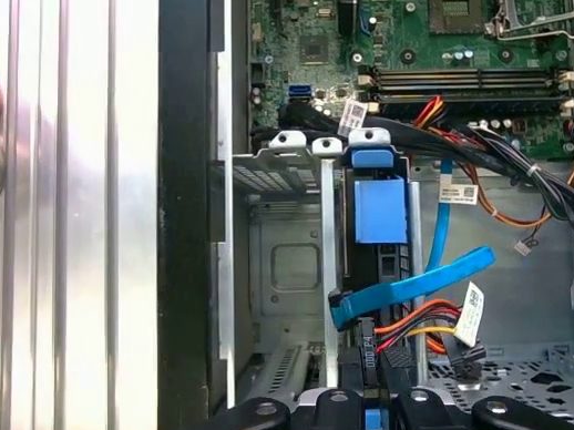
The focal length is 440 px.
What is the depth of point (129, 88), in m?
0.35
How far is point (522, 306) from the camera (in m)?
0.33
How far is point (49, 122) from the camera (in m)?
0.34
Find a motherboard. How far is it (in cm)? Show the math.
Position in the image: (376, 17)
Endpoints: (250, 43), (567, 43)
Size in the image = 567 - 250 = 317 px
True size ~ 24.2 cm
Depth = focal length * true size / size in the image = 440 * 24.2 / 317 = 33.6 cm
